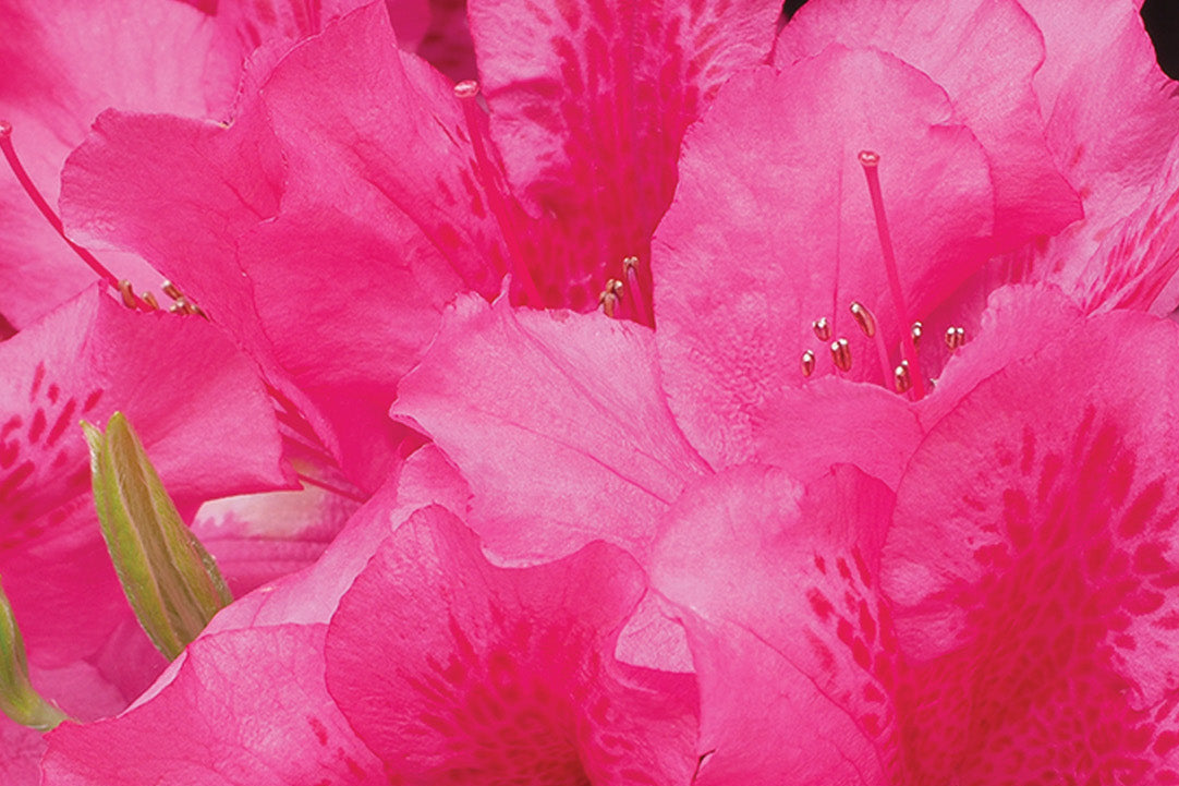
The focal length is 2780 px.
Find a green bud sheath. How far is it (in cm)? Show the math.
Position in the image: (149, 542)
Opposite edges: (107, 420), (190, 643)
Size in the image = √((190 − 107)² + (643 − 420)²) = 238 px
True size ≈ 1.7 cm
Depth = focal length × true size ÷ size in the image = 2780 × 1.7 ÷ 238 = 19.9 cm
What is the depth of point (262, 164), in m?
0.20
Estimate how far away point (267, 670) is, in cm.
18.3
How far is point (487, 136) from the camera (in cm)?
20.9
